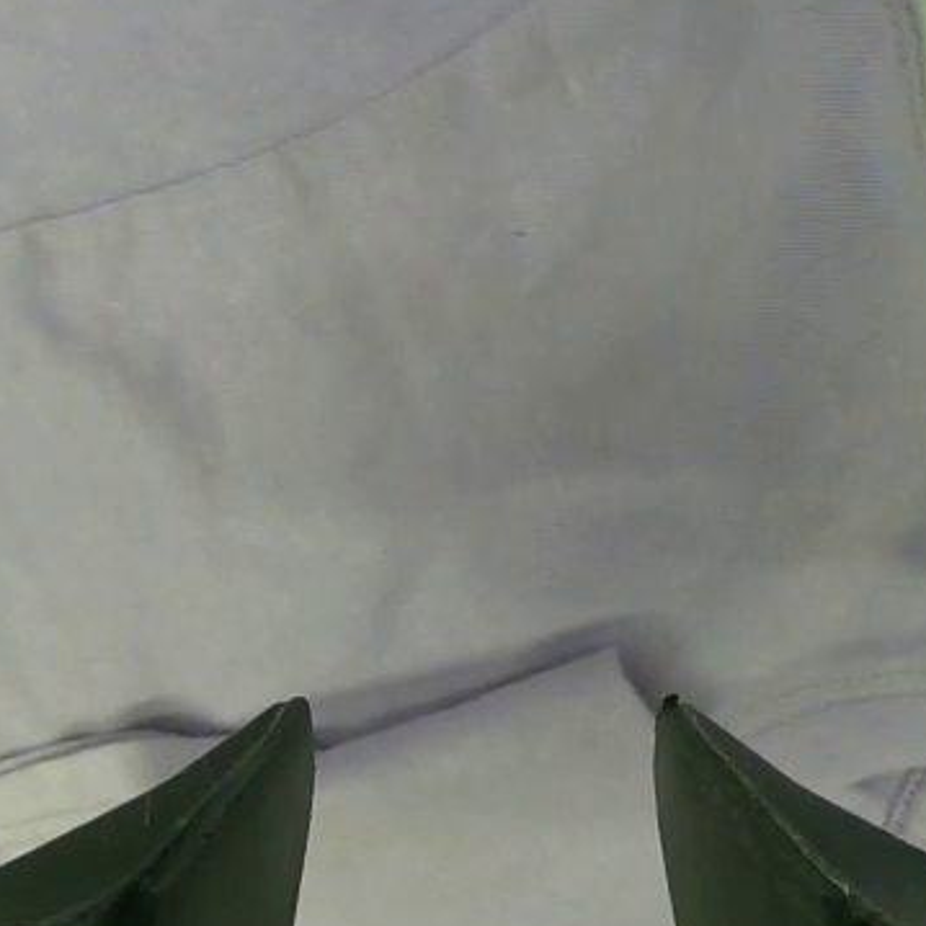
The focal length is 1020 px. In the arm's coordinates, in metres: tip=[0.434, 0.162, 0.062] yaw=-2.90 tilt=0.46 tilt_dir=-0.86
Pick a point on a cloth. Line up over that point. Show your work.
Cloth: pixel (163, 354)
Going straight down, the gripper lands at: (540, 586)
Gap right in the picture ~ -0.070 m
Gap up in the picture ~ 0.041 m
Picture right, in the arm's axes = (cos(yaw), sin(yaw)) = (cos(-2.90), sin(-2.90)) = (-0.971, -0.239)
Picture up, in the arm's axes = (-sin(yaw), cos(yaw)) = (0.239, -0.971)
Move = gap right * picture right + gap up * picture up = -0.070 * (-0.971, -0.239) + 0.041 * (0.239, -0.971) = (0.078, -0.023) m
New position = tip + move = (0.434, 0.162) + (0.078, -0.023) = (0.512, 0.139) m
Distance to move = sqrt(0.078**2 + (-0.023)**2) = 0.081 m
Lined up before the move (within 0.02 m)? 0.081 >= 0.02, so no
